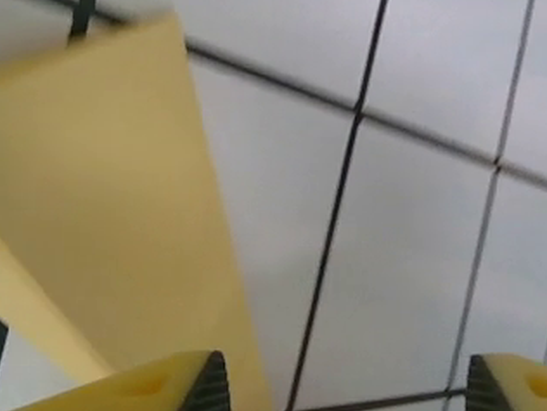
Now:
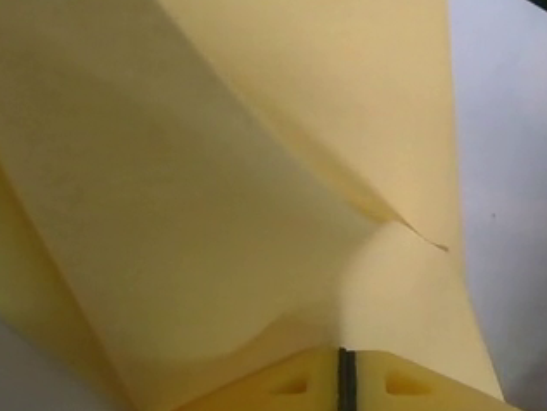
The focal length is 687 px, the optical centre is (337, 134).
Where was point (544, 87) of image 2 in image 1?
[250, 135]
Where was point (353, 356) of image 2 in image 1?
on the gripper
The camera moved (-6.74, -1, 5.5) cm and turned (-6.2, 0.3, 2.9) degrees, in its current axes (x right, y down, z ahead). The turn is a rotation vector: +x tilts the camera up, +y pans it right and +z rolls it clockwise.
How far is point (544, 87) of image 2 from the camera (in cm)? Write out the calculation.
Same point in image 1: (250, 135)
Lens distortion: small
With the camera's turn undone = (250, 135) rotated by (6.2, -0.3, -2.9) degrees = (244, 65)
Shift in x = 244 − 544 = -300 px
Pixels from centre = 244 − 337 = -93 px
Depth = (focal length × move right − pixels from centre × move ahead) ÷ shift = (687 × (-6.74) − (-93) × 5.5) ÷ (-300) = (-4630.38 − (-511.5)) ÷ (-300) = -4118.88 ÷ (-300) = 13.7 cm
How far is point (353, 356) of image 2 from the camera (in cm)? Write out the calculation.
Same point in image 1: it moves with the camera, so can't triangulate
Depth by eye ≈ 8.7 cm
